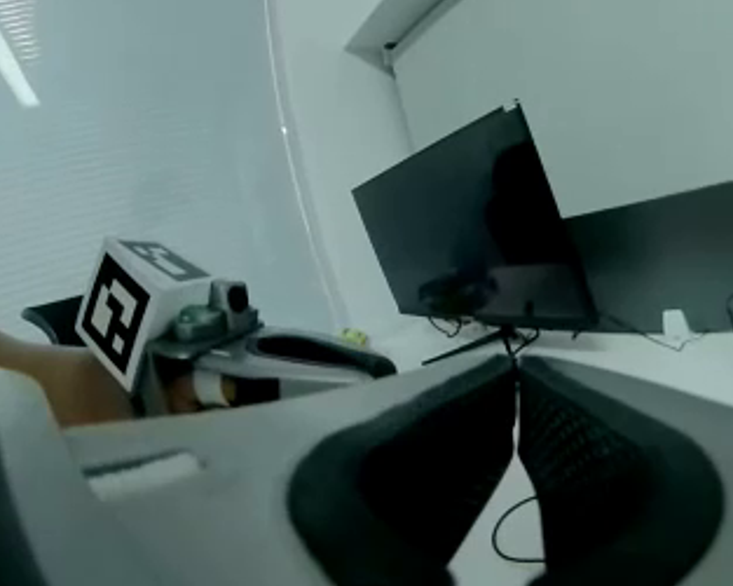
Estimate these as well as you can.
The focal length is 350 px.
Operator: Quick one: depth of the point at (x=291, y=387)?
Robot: about 19.8 centimetres
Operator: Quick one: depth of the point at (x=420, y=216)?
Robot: about 73.3 centimetres
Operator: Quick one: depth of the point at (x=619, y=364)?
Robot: about 50.3 centimetres
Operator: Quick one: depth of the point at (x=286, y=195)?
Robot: about 115.8 centimetres
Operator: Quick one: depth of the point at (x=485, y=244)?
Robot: about 59.4 centimetres
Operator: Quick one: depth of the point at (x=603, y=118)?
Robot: about 57.0 centimetres
